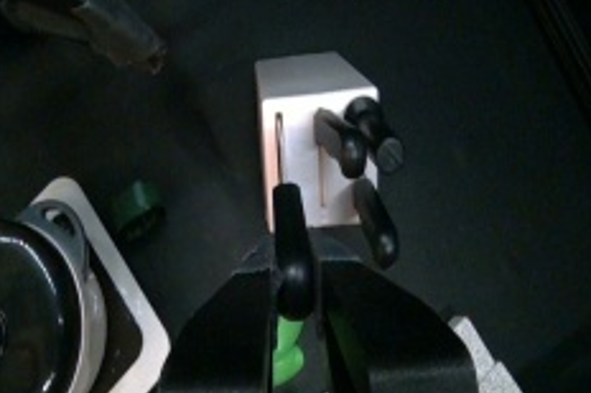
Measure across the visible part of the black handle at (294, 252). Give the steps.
True size ≈ 1.1 cm
Edges: (277, 253), (312, 252)
Size in pixels = √((312 − 277)² + (253 − 252)²) = 35 px
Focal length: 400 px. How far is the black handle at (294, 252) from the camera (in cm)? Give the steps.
Depth = focal length × true size ÷ size in pixels = 400 × 1.1 ÷ 35 = 12.6 cm
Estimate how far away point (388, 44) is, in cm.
39.4
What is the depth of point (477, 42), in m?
0.40
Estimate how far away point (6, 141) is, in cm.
37.4
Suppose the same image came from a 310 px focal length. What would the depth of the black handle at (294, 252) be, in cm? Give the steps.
Depth = focal length × true size ÷ size in pixels = 310 × 1.1 ÷ 35 = 9.7 cm
